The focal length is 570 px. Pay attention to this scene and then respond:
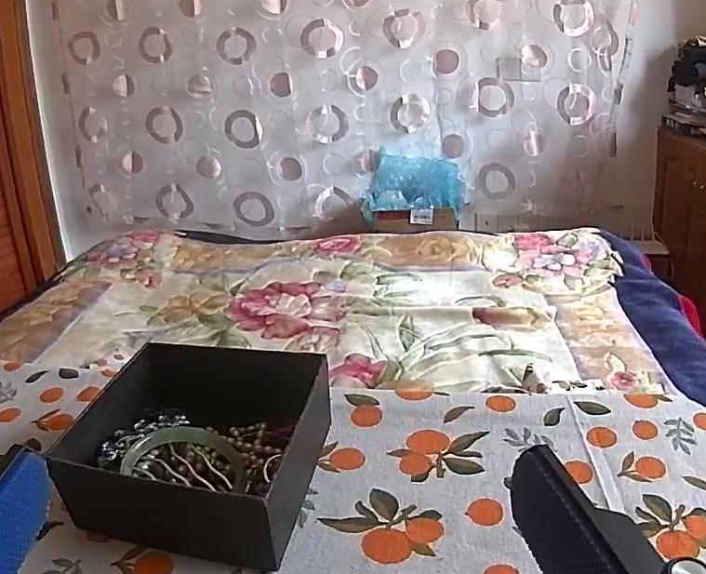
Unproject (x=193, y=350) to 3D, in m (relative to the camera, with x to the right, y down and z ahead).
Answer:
(-0.103, 0.041, 0.359)

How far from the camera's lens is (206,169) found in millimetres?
2155

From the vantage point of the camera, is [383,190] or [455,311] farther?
[383,190]

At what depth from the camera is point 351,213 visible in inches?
86.22

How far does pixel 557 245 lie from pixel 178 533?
1305mm

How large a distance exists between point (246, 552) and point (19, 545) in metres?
0.19

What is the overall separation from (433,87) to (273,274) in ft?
3.52

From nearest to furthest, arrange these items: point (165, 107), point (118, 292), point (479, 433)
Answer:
point (479, 433), point (118, 292), point (165, 107)

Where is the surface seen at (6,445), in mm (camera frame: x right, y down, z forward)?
(-246, 115, 347)

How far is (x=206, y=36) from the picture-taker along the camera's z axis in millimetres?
1948

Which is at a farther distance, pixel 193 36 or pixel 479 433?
pixel 193 36

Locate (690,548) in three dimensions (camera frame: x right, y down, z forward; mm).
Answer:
(188, 138, 248)

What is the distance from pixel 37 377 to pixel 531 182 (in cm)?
193.7

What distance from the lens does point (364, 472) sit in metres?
0.33

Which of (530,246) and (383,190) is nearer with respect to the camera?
(530,246)

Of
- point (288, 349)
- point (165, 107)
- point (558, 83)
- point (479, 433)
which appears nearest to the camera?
point (479, 433)

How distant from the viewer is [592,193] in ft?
6.70

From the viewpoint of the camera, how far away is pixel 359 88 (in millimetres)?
2017

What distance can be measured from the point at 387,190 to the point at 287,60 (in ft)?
1.98

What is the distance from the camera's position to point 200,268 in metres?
1.41

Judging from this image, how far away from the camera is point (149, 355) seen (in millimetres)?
364

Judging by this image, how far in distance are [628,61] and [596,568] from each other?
223.0 cm

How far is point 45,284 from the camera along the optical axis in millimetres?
1318
